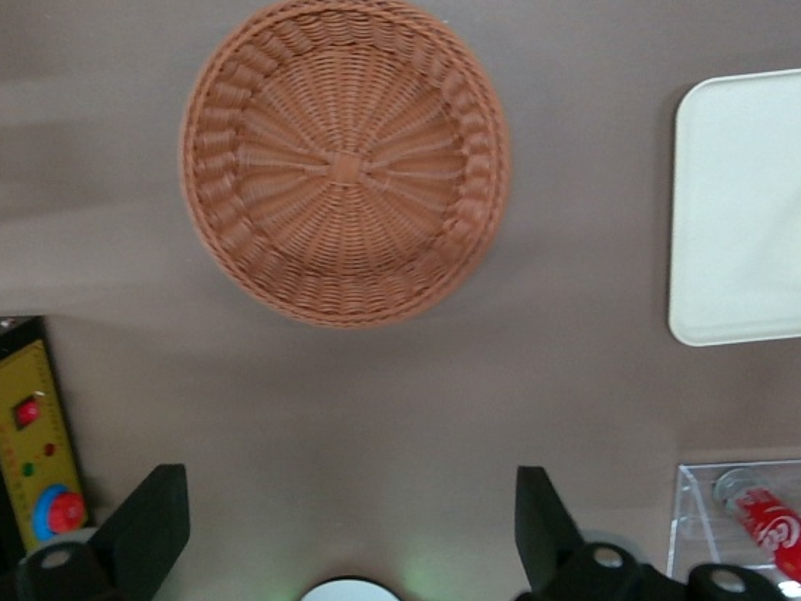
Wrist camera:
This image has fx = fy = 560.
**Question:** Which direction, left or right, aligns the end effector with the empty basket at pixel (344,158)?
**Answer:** left

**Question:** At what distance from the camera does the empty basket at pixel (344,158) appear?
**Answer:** roughly 53.6 cm

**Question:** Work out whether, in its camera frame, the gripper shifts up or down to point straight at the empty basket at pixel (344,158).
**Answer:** up

